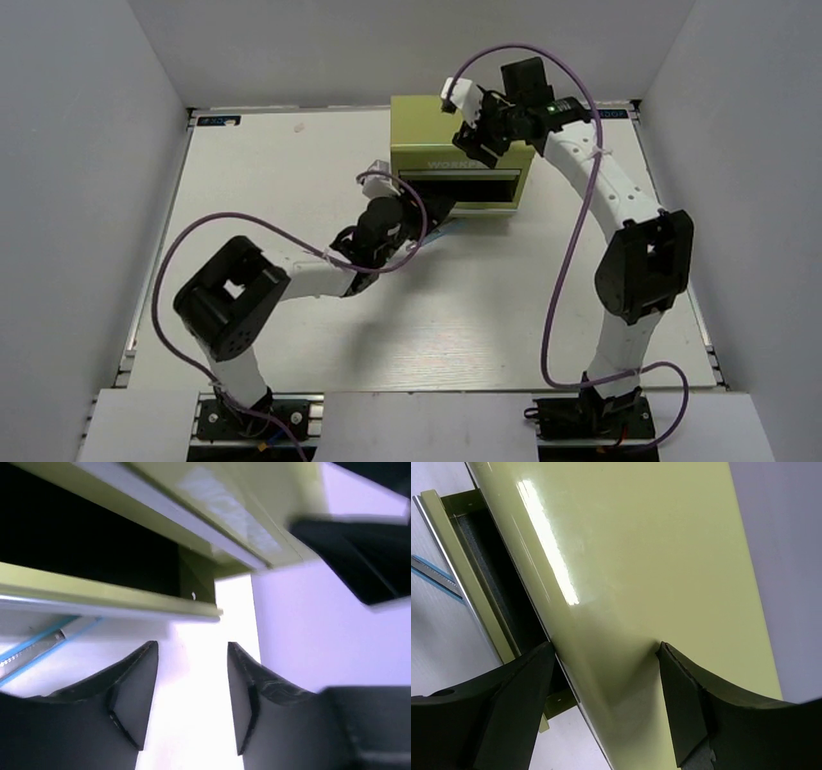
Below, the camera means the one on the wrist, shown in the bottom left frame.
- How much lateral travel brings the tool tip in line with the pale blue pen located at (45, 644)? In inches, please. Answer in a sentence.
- The TCP must translate sideways to align with the pale blue pen located at (45, 644), by 4.7 in to the left.
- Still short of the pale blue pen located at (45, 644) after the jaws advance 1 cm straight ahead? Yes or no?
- Yes
